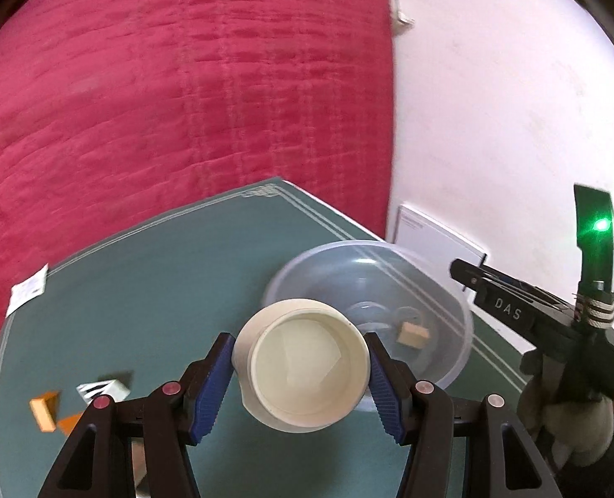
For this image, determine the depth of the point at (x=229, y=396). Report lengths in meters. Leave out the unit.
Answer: 0.208
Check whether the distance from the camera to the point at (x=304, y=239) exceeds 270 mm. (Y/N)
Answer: Y
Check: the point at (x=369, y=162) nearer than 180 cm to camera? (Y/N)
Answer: Y
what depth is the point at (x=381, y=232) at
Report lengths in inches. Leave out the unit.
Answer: 42.9
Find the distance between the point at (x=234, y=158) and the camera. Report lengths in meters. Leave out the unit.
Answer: 0.600
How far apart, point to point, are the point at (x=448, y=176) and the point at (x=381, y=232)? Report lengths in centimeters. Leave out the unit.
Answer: 41.2
